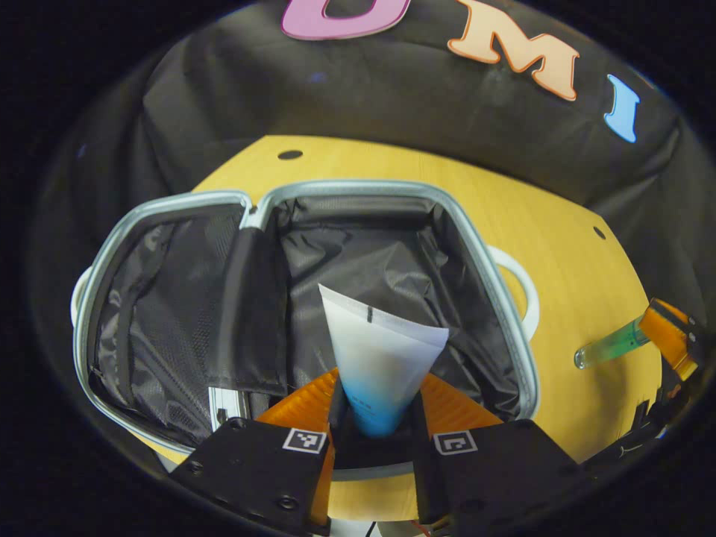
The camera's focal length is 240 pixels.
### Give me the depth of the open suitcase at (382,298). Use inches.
9.9 inches

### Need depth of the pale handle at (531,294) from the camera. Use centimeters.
26.0 centimeters

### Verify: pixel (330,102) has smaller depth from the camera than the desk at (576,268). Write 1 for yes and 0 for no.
0

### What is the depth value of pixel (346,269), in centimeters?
26.7 centimeters

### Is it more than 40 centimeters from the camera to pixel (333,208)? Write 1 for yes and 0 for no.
0

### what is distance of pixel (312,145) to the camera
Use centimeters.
49.9 centimeters

